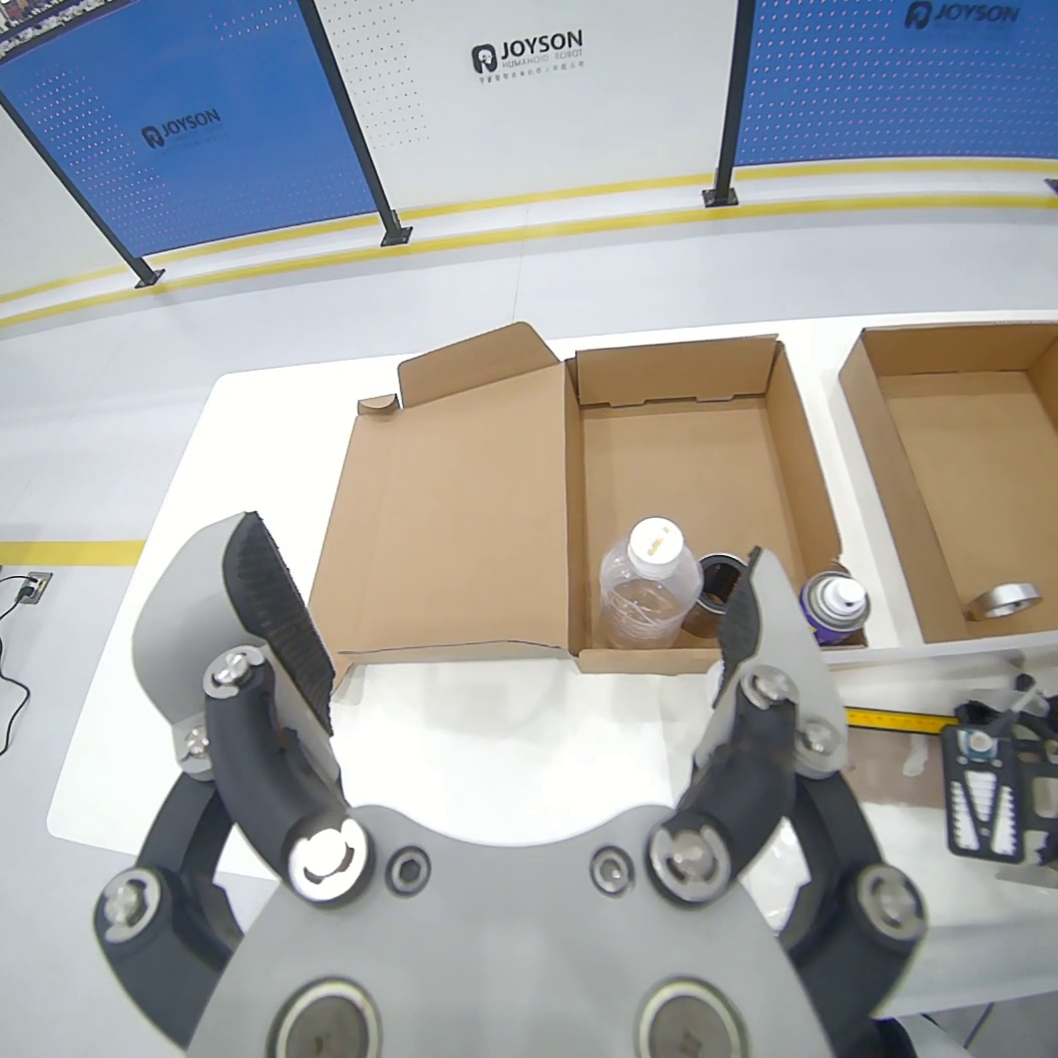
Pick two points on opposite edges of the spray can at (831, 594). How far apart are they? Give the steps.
True span ~ 4.7 cm
Edges: (821, 572), (851, 636)
Span in the image = sqrt((851 - 821)**2 + (636 - 572)**2) = 71 px
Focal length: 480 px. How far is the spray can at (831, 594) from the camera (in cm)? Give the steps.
Depth = focal length * true span / span in the image = 480 * 4.7 / 71 = 31.8 cm
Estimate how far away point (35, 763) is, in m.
1.25
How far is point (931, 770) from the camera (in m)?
0.35
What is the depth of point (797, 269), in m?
1.75
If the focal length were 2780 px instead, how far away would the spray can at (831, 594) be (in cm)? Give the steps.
Depth = focal length * true span / span in the image = 2780 * 4.7 / 71 = 184.0 cm
